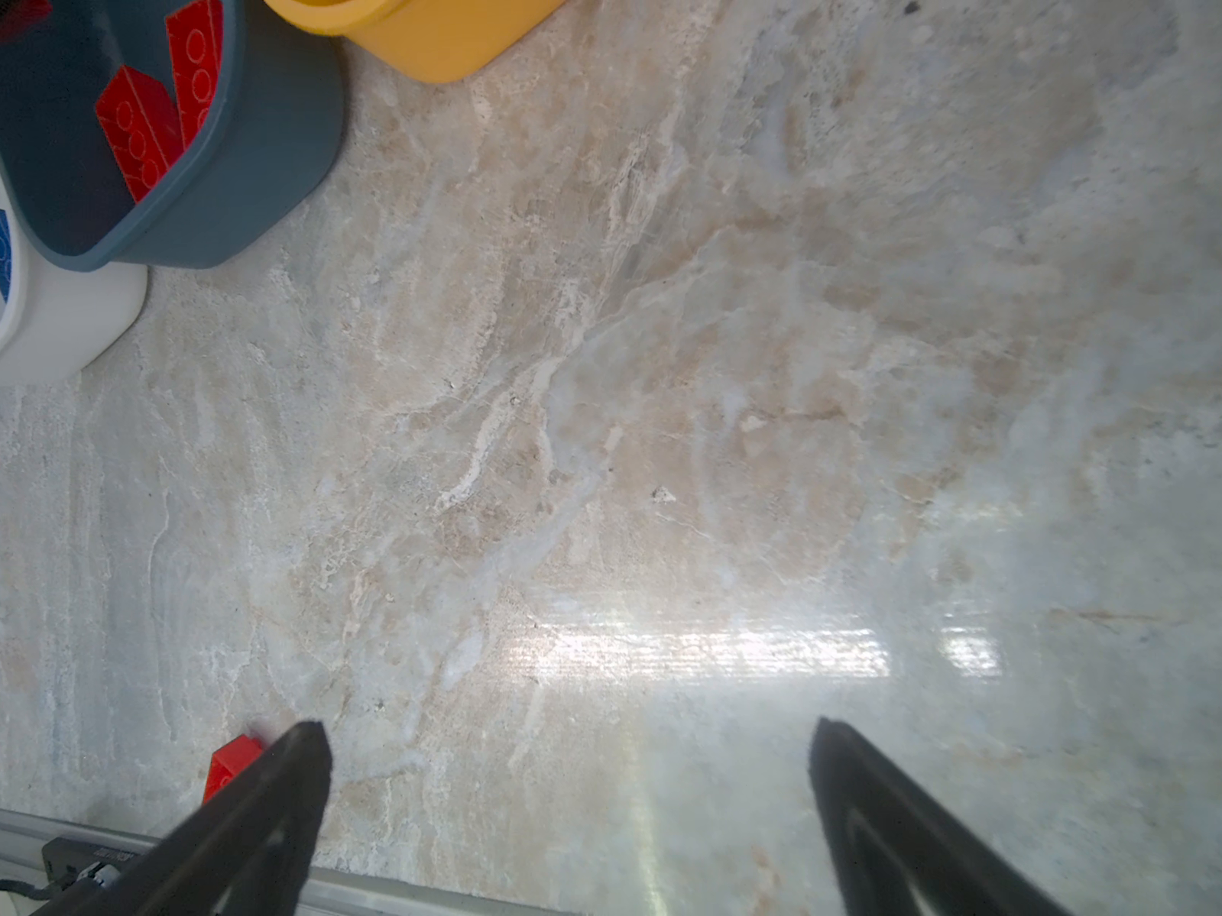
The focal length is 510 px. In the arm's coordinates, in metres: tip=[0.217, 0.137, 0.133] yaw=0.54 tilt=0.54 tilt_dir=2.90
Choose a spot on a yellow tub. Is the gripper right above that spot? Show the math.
Yellow tub: pixel (438, 39)
Spot straight below the gripper: (686, 562)
Offset right in the image ≈ -0.082 m
Offset up in the image ≈ 0.180 m
Image right, in the arm's axes = (cos(yaw), sin(yaw)) = (cos(0.54), sin(0.54)) = (0.858, 0.514)
Image up, in the arm's axes = (-sin(yaw), cos(yaw)) = (-0.514, 0.858)
Move = offset right × image right + offset up × image up = -0.082 × (0.858, 0.514) + 0.180 × (-0.514, 0.858) = (-0.163, 0.112) m
Target = tip + move = (0.217, 0.137) + (-0.163, 0.112) = (0.054, 0.249) m
Length of the move = √((-0.163)² + 0.112²) = 0.198 m
Lined up (within 0.02 m)? 0.198 ≥ 0.02, so no
